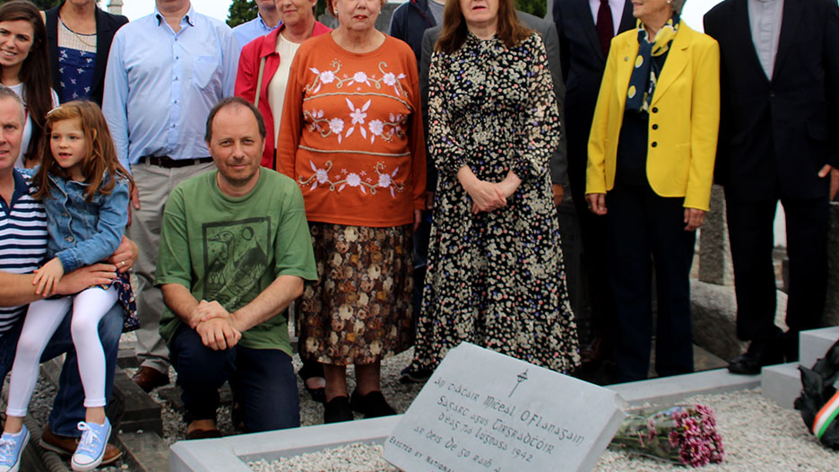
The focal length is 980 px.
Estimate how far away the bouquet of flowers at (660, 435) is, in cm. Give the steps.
Opposite edges: (611, 441), (722, 441)
Physical size: about 37.6 cm
Size in pixels = 722 - 611 = 111 px
Depth = focal length * physical size / size in pixels = 980 * 37.6 / 111 = 332.0 cm
